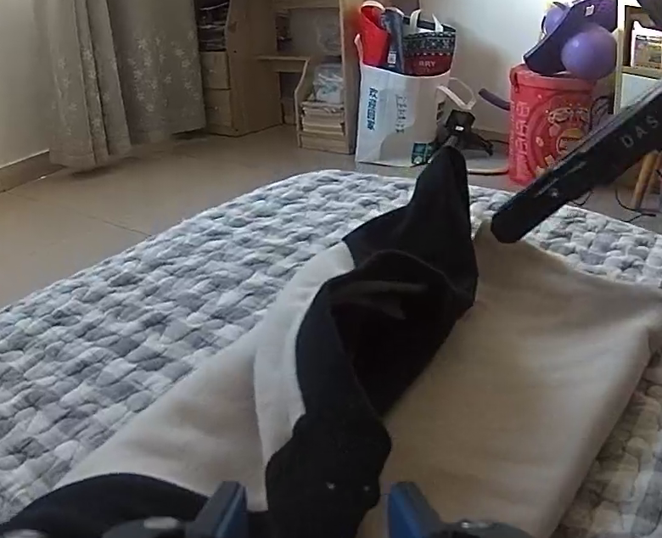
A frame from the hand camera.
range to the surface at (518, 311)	0.367 m
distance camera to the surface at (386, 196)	0.614 m
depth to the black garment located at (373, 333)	0.309 m
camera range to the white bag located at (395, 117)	2.062 m
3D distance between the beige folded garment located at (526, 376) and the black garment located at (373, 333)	0.083 m
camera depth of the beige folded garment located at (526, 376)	0.312 m
